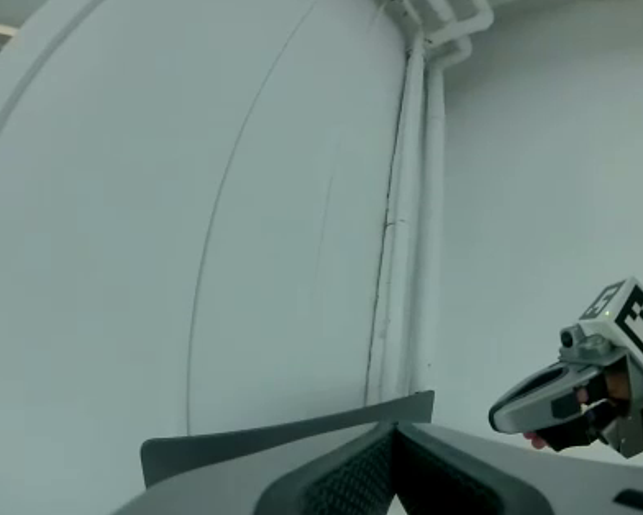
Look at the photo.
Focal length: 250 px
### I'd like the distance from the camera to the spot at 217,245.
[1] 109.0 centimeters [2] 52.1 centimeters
[2] 52.1 centimeters

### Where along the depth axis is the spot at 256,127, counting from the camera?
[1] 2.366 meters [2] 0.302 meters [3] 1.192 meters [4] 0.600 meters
[4] 0.600 meters

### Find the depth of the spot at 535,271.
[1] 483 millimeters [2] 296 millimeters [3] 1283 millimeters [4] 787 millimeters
[4] 787 millimeters

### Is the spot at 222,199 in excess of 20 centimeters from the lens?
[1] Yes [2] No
[1] Yes

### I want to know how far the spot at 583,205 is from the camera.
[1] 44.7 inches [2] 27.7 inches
[2] 27.7 inches

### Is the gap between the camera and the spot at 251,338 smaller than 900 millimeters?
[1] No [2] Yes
[2] Yes

